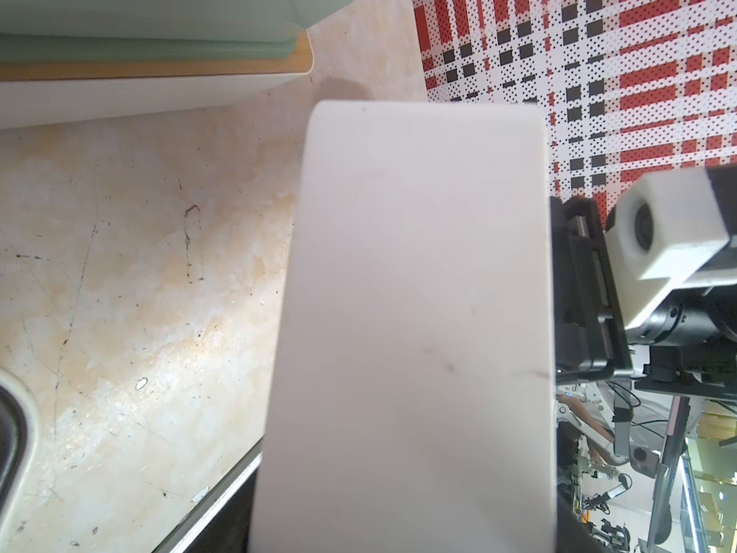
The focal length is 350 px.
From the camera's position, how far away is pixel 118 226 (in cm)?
25.0

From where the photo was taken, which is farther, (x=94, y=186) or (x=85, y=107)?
(x=94, y=186)

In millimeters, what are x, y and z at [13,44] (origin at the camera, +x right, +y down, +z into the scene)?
(-124, -76, 134)

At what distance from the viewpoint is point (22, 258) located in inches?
8.37

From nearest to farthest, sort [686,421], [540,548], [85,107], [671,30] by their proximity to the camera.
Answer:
[540,548], [85,107], [671,30], [686,421]

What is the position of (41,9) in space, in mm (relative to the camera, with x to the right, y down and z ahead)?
(-105, -81, 122)

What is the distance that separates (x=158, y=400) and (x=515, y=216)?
0.940 feet

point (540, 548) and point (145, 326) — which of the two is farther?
point (145, 326)

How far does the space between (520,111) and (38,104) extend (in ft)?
0.694

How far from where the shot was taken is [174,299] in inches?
11.02

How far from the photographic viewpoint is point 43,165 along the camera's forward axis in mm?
220

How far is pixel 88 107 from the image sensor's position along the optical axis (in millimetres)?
201

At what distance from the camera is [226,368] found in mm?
315

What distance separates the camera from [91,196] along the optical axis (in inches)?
9.37

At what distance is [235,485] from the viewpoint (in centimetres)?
8.7

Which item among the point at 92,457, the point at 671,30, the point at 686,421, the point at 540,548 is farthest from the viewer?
the point at 686,421

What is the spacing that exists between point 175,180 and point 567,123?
0.609m

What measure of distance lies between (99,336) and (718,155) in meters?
0.780

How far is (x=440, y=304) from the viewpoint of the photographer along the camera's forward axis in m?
0.073

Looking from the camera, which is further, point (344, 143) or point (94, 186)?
point (94, 186)

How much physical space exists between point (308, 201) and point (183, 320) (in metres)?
0.247

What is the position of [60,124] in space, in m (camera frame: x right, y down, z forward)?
(-0.184, -0.085, 0.226)
